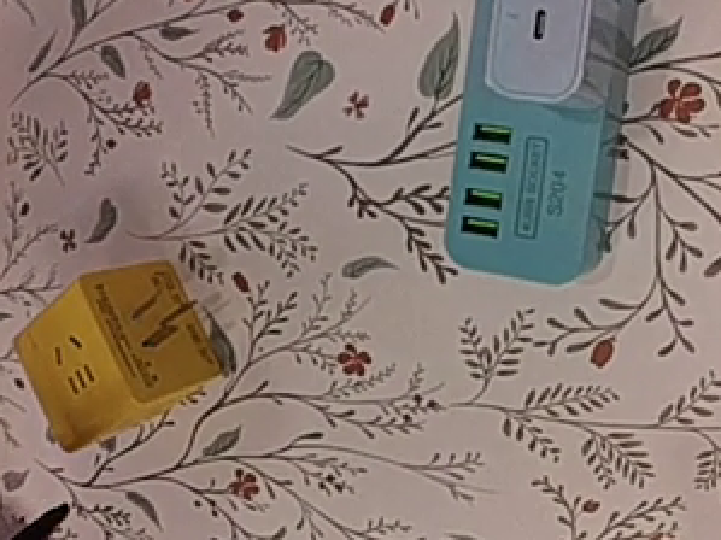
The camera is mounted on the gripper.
Query: Which is further off, the surface at x=10, y=126 or the surface at x=321, y=10?
A. the surface at x=321, y=10
B. the surface at x=10, y=126
Result: B
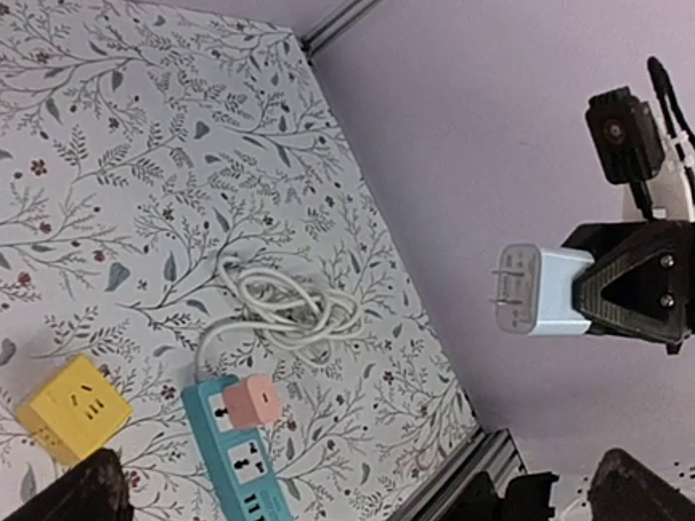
Query: Which is further off, the surface at x=230, y=109 or the surface at x=479, y=363?
A. the surface at x=479, y=363
B. the surface at x=230, y=109
Result: A
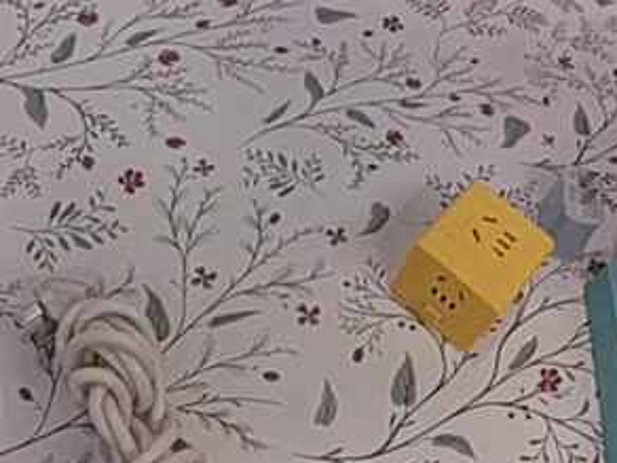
Query: Which is further off, the surface at x=83, y=394 or the surface at x=41, y=223?
A. the surface at x=41, y=223
B. the surface at x=83, y=394
Result: A
